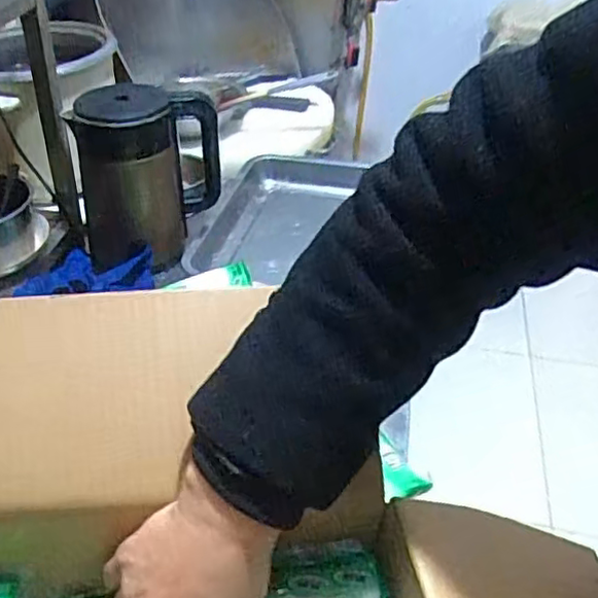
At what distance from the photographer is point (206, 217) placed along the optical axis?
1.002 meters

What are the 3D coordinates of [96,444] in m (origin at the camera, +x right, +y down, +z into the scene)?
(-0.139, 0.100, 0.433)

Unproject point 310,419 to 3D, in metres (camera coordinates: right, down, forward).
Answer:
(0.005, 0.068, 0.374)

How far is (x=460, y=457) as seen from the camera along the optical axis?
1630mm

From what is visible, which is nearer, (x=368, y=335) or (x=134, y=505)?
(x=368, y=335)

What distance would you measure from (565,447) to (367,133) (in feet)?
3.248

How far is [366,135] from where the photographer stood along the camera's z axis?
202.0 cm

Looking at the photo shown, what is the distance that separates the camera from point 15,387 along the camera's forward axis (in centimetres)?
43.6

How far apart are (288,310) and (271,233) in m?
0.665

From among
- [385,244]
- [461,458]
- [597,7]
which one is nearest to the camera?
[597,7]

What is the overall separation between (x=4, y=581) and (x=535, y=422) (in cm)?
142.9

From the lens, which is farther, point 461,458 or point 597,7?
point 461,458

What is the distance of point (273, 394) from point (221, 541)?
8.9 cm

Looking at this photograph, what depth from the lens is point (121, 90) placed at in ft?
2.969

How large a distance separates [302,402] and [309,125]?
0.966m

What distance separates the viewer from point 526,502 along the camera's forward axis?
1.637m

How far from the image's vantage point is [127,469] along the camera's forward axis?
42.9 cm

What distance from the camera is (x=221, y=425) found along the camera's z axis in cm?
38.4

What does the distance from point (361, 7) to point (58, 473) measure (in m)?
1.512

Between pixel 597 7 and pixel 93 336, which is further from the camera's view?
pixel 93 336

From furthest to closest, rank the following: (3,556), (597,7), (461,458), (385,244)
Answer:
(461,458) → (3,556) → (385,244) → (597,7)

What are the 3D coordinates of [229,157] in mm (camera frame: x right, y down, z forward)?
(-133, -253, 1219)

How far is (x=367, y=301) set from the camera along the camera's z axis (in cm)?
38.2
